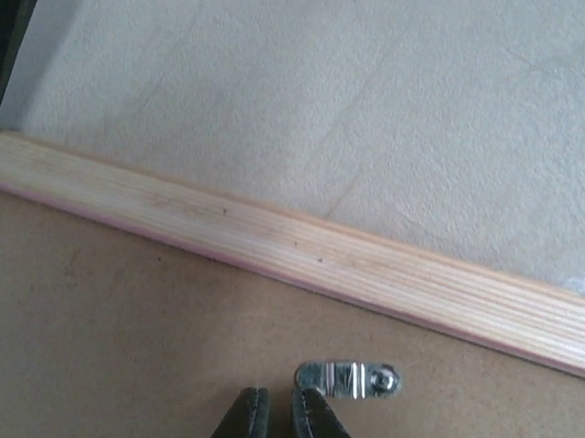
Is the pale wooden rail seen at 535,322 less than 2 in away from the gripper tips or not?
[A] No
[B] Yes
A
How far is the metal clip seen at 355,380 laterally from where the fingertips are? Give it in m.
right 0.018 m
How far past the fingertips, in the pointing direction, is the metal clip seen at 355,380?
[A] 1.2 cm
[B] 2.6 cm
A
